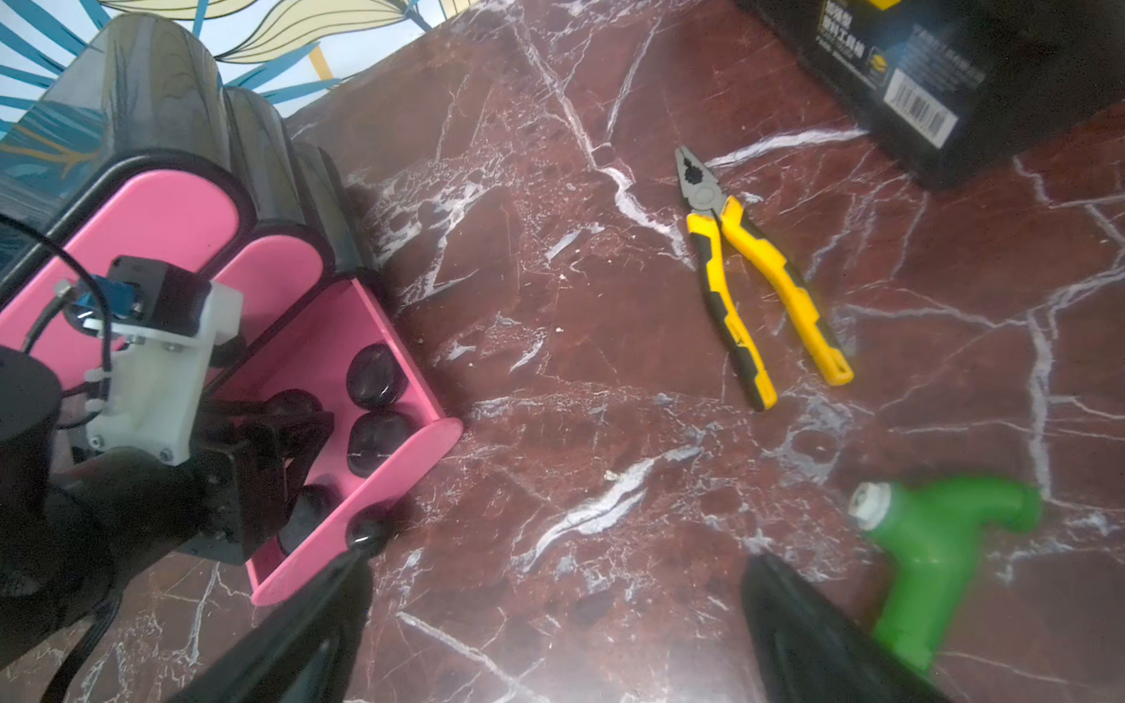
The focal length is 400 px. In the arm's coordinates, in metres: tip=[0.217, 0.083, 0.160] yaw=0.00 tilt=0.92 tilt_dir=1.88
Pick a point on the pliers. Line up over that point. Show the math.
Pliers: at (801, 309)
Spot straight below the gripper: (650, 544)
Gap right in the picture: about 0.095 m
Gap up in the picture: about 0.113 m
Picture right, in the arm's axes = (cos(yaw), sin(yaw)) = (cos(0.00), sin(0.00)) = (1.000, 0.000)
Picture up, in the arm's axes = (-sin(yaw), cos(yaw)) = (0.000, 1.000)
Move = gap right * picture right + gap up * picture up = 0.095 * (1.000, 0.000) + 0.113 * (0.000, 1.000) = (0.095, 0.113) m
Target = tip + move = (0.217, 0.083) + (0.095, 0.113) = (0.312, 0.196) m
Distance to move = sqrt(0.095^2 + 0.113^2) = 0.148 m
Lined up before the move (within 0.02 m)? 0.148 >= 0.02, so no
